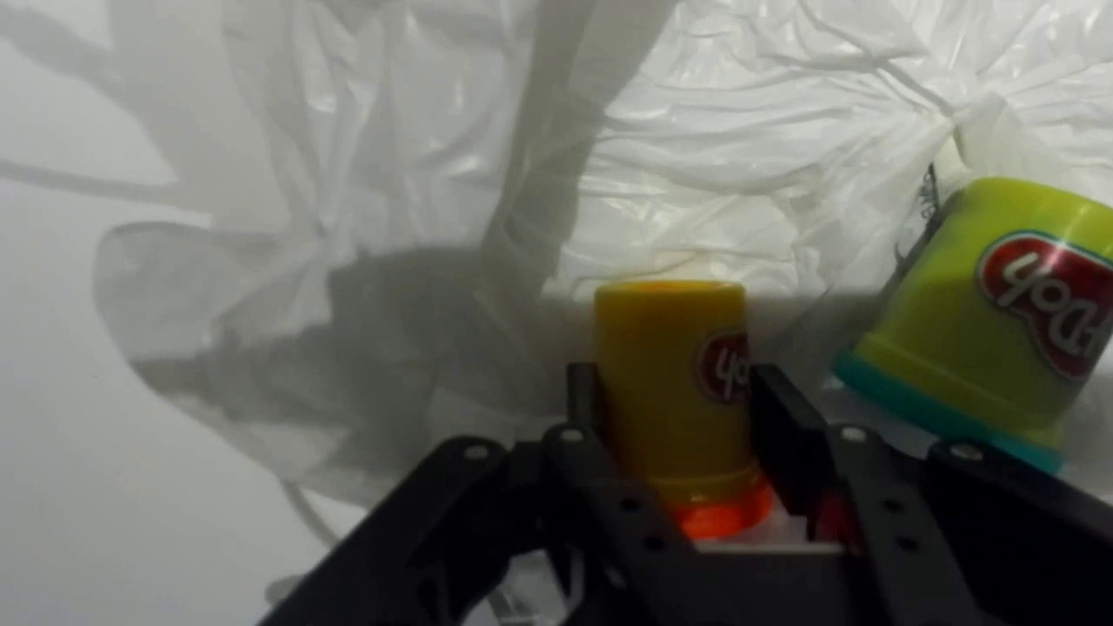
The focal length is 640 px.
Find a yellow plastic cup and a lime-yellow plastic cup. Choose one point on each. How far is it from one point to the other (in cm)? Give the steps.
Yellow plastic cup: pixel (674, 392), depth ~ 14.6 cm
Lime-yellow plastic cup: pixel (1000, 305), depth ~ 13.7 cm
Gap in the image plane ~ 7.1 cm
Depth gap = 14.6 - 13.7 = 0.9 cm
Distance = sqrt(gap in the image plane**2 + depth gap**2) = sqrt(7.1**2 + 0.9**2) = 7.2 cm
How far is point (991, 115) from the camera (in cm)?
15.1
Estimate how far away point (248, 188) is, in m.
0.208
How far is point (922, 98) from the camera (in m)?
0.153
